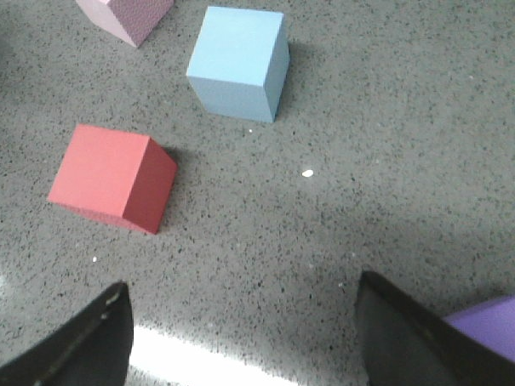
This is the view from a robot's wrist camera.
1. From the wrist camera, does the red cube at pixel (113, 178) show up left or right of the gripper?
left
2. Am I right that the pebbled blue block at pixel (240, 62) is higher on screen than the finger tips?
yes
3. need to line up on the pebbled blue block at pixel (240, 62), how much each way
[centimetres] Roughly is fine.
0 left, 5 up
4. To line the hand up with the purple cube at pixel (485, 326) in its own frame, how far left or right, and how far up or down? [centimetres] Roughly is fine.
13 right, 7 down
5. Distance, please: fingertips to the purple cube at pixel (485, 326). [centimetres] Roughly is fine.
17
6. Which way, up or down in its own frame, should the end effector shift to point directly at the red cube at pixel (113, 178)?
down
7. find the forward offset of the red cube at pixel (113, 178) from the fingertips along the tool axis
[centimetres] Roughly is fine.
18
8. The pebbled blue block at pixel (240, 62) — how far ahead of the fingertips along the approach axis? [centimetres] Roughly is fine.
21
